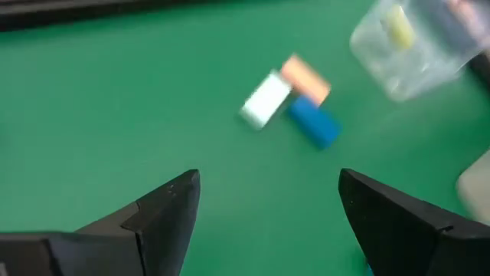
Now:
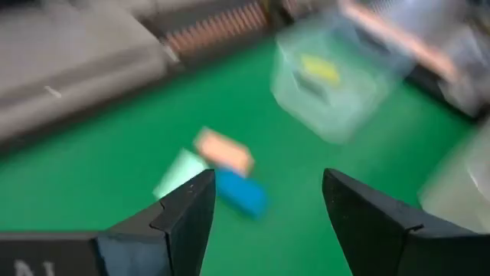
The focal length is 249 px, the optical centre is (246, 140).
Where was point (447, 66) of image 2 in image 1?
out of view
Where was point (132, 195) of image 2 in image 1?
[214, 97]
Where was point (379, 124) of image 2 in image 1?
[437, 102]
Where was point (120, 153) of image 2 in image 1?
[204, 53]
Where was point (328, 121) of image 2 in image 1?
[400, 84]
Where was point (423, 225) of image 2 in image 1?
on the gripper
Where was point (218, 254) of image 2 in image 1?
[288, 174]
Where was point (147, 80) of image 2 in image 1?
out of view
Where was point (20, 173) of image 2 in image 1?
[105, 41]
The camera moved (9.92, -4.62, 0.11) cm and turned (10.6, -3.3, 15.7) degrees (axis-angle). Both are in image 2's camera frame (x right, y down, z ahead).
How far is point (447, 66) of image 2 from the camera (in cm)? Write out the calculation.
In image 1: out of view, so can't triangulate
Depth by eye ≈ 47.9 cm
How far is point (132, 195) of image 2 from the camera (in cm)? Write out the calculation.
In image 1: (214, 97)
Lens distortion: small
Corrected for the turn = (214, 97) rotated by (-10.6, 3.3, -15.7) degrees = (225, 151)
Disparity in x = 225 − 132 = 93 px
Pixels from centre = 225 − 246 = -21 px
Depth = (focal length × move right − pixels from centre × move ahead) / disparity = (249 × 9.92 − (-21) × 0.11) / 93 = (2470.08 − (-2.31)) / 93 = 2472.39 / 93 = 26.6 cm
